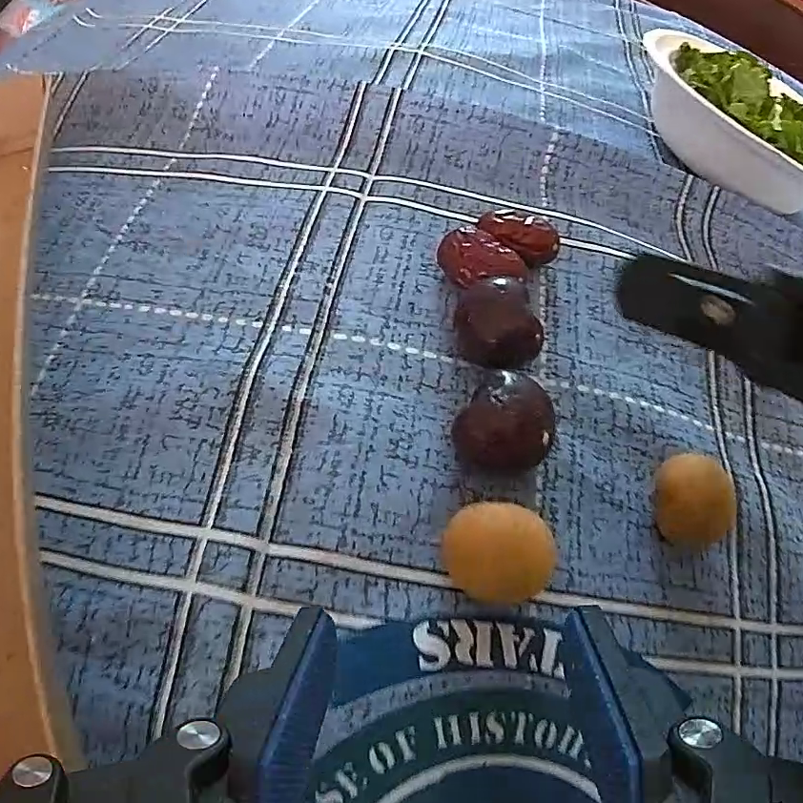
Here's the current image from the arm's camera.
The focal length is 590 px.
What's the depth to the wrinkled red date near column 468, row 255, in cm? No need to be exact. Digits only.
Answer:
18
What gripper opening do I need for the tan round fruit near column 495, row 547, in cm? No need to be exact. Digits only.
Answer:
3
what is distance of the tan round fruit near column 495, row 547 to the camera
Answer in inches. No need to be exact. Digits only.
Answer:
5
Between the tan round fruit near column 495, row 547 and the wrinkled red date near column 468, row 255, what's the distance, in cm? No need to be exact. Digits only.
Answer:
10
